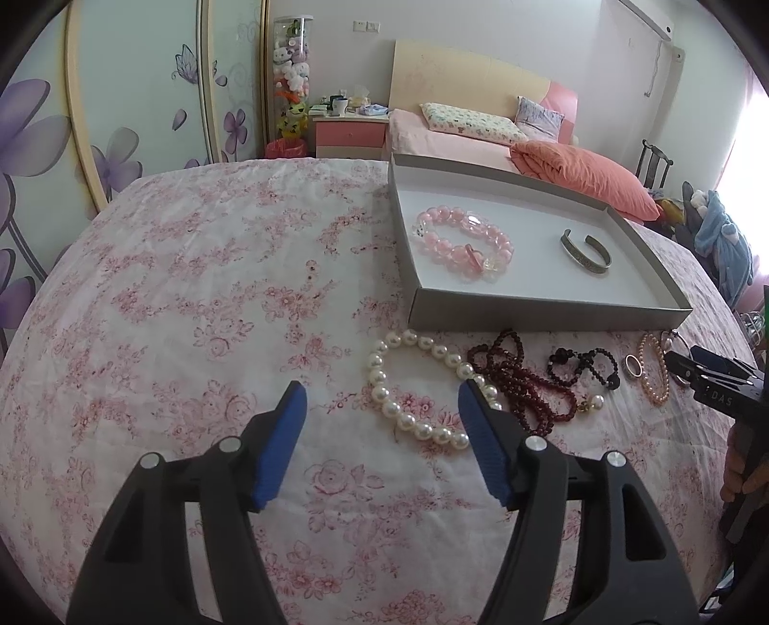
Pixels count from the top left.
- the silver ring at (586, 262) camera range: 244 mm
